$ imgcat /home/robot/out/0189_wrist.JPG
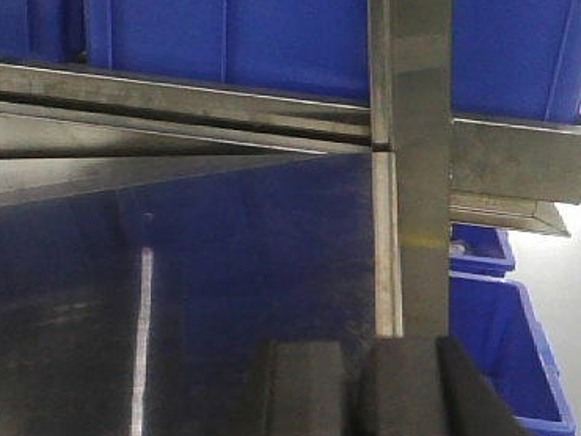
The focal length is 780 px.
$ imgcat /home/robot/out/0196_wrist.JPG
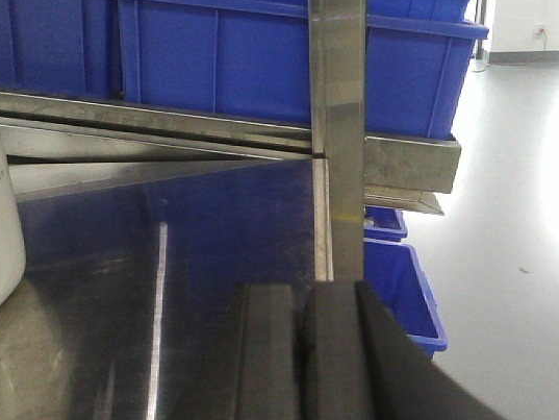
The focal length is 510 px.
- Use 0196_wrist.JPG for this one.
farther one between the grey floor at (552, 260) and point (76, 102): the grey floor at (552, 260)
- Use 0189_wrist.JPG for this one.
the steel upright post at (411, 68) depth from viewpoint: 22.9 inches
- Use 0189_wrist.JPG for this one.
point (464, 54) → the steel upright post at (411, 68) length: 3.6 inches
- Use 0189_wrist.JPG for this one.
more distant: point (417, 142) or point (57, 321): point (417, 142)
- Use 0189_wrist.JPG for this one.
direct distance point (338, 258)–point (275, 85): 10.3 inches
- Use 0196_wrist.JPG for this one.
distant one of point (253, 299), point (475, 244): point (475, 244)
